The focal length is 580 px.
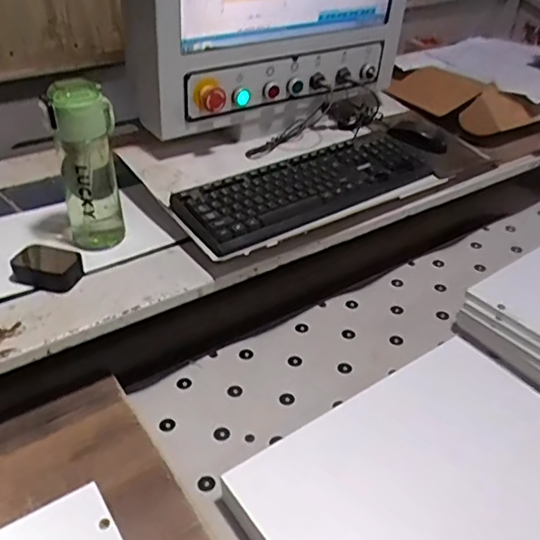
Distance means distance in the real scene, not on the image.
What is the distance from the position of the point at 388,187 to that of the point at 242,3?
36.2cm

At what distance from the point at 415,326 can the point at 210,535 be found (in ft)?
1.442

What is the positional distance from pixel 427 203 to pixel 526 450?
0.426 metres

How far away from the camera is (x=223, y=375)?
798mm

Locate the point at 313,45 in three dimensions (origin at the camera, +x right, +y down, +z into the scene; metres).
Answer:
(0.061, -0.317, 0.816)

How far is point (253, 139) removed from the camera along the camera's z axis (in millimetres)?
1043

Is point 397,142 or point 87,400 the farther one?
point 397,142

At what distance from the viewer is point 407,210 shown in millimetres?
904

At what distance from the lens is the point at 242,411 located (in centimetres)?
74.8

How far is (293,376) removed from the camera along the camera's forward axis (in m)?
0.797

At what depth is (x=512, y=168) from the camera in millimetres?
1010

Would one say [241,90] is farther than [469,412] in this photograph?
Yes

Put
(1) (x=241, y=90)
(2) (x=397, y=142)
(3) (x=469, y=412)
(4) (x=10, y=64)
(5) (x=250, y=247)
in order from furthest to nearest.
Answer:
1. (4) (x=10, y=64)
2. (2) (x=397, y=142)
3. (1) (x=241, y=90)
4. (5) (x=250, y=247)
5. (3) (x=469, y=412)

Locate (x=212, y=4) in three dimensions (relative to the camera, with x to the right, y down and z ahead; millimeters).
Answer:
(-82, -375, 818)

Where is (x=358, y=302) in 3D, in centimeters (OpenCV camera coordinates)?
(14.2, 5.3, 92.6)

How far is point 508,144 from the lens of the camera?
1038 mm

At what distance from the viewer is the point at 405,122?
3.415ft

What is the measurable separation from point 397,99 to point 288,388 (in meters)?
0.666

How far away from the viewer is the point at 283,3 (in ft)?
2.991

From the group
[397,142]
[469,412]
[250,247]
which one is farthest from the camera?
[397,142]

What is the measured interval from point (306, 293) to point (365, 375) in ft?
2.066

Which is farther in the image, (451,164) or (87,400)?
(451,164)

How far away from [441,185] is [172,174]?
0.441 m
